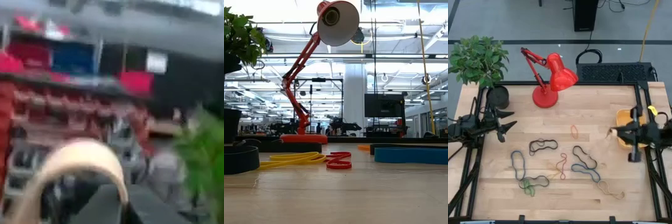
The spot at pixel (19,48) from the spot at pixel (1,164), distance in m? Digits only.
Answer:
1.81
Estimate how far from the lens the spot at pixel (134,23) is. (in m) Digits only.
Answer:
4.57
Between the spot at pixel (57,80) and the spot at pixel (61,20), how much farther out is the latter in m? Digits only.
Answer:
2.33
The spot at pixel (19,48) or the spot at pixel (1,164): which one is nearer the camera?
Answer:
spot at pixel (1,164)
